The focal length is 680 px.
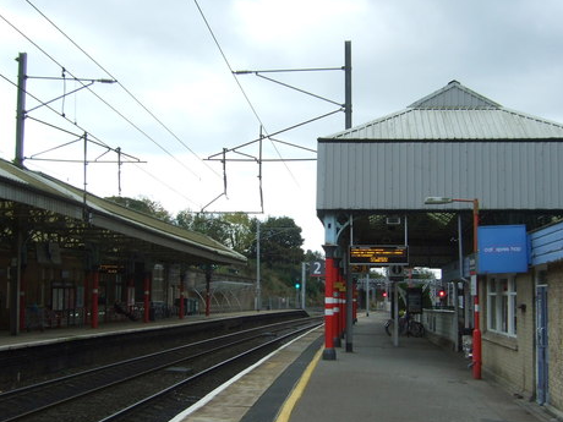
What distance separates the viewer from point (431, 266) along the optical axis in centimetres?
3554

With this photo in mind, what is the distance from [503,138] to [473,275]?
5543 millimetres

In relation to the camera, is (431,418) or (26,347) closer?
(431,418)

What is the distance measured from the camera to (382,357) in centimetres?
1879

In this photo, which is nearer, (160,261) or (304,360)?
(304,360)

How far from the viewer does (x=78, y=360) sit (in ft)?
65.0

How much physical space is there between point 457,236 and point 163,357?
13.4 m

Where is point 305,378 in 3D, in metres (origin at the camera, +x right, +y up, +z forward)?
(0.47, -3.28, 13.29)

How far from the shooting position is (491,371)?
14.7 m

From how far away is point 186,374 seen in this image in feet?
57.3

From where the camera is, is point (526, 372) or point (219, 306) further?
point (219, 306)

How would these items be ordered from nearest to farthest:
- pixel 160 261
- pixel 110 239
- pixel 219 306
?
1. pixel 110 239
2. pixel 160 261
3. pixel 219 306

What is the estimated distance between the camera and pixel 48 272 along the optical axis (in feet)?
86.8

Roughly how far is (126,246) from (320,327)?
66.2ft

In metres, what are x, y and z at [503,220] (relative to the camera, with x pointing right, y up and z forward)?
(6.70, -0.30, 20.53)

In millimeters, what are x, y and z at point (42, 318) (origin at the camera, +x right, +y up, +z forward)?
(-7993, -3603, 22870)

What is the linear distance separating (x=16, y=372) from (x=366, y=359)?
8769mm

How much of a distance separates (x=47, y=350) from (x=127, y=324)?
40.7ft

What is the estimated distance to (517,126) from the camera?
20.0 m

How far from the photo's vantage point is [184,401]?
13118 mm

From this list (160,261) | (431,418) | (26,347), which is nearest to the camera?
(431,418)

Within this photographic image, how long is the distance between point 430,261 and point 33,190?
74.1ft

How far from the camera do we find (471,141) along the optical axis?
61.7 ft
